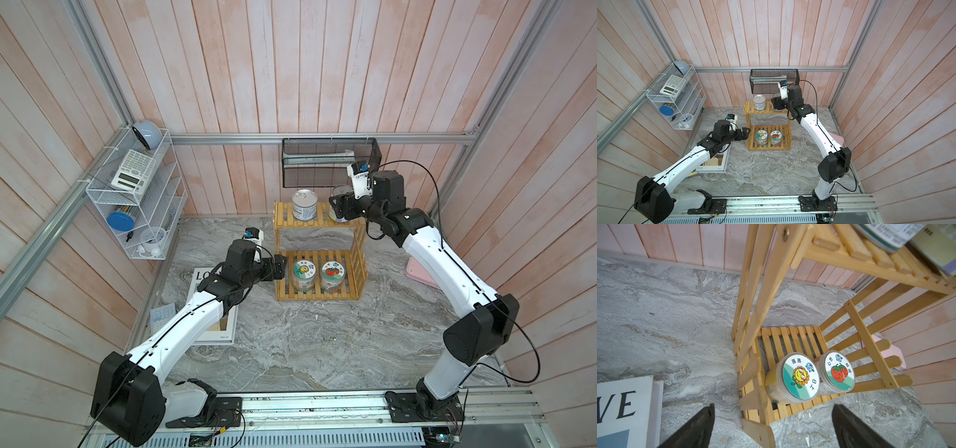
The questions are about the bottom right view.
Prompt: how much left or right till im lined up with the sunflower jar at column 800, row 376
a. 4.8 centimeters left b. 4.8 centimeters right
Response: b. 4.8 centimeters right

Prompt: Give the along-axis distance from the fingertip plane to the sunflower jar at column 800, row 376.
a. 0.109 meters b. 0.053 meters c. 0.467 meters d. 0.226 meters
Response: a. 0.109 meters

